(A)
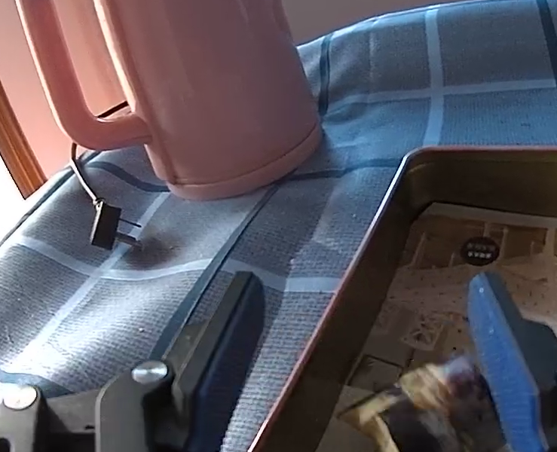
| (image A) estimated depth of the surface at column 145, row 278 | 27.8 centimeters |
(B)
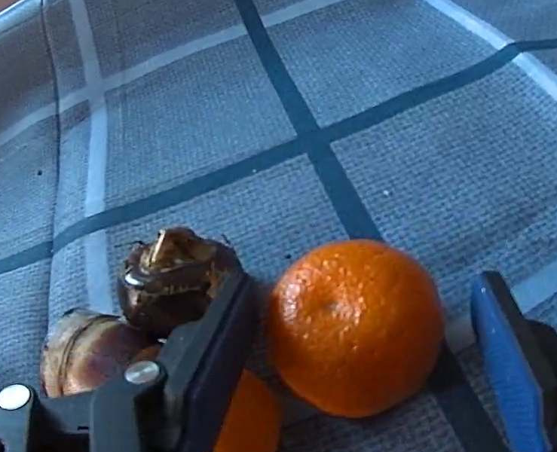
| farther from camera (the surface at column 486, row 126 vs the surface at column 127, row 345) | the surface at column 486, row 126 |
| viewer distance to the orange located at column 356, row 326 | 10.2 centimeters |
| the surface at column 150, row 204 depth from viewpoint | 19.8 centimeters |
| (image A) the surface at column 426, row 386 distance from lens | 12.8 centimeters |
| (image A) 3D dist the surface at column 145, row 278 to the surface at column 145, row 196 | 10.9 centimeters |
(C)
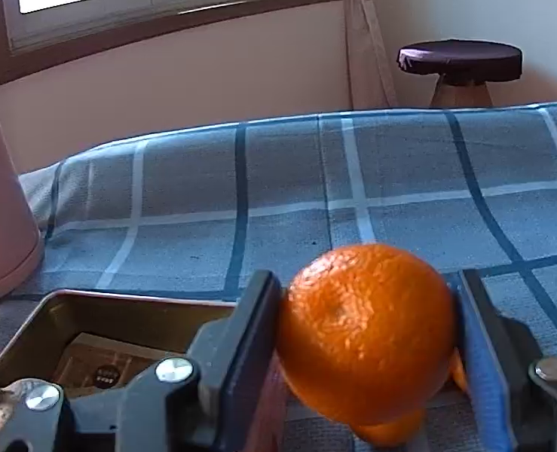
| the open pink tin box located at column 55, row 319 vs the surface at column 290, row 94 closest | the open pink tin box located at column 55, row 319 |
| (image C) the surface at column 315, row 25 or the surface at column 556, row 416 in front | the surface at column 556, row 416 |
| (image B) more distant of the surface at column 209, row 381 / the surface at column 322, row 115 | the surface at column 322, row 115 |
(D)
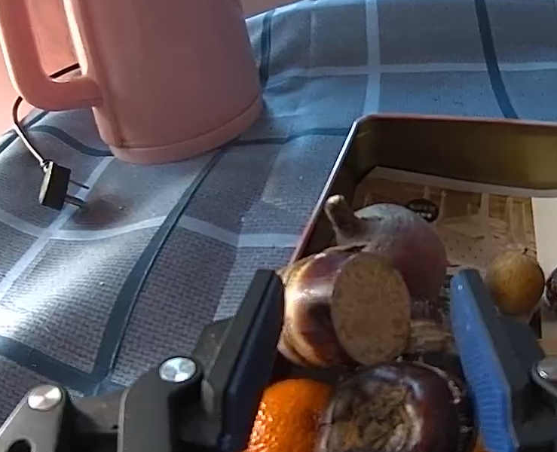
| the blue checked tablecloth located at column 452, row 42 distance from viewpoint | 36.3 centimeters |
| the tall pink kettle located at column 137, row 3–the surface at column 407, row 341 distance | 26.2 centimeters |
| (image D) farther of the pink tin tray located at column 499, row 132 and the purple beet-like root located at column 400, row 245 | the pink tin tray |
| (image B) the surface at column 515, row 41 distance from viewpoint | 18.8 centimeters |
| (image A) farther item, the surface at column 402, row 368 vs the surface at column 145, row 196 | the surface at column 145, row 196 |
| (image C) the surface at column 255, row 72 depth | 177.8 centimeters |
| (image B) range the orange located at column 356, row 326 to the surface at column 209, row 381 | 3.6 centimeters |
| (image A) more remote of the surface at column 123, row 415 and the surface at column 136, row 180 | the surface at column 136, row 180 |
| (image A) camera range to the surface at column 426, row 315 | 19.3 centimeters |
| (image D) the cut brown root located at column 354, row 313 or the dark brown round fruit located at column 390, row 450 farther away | the cut brown root |
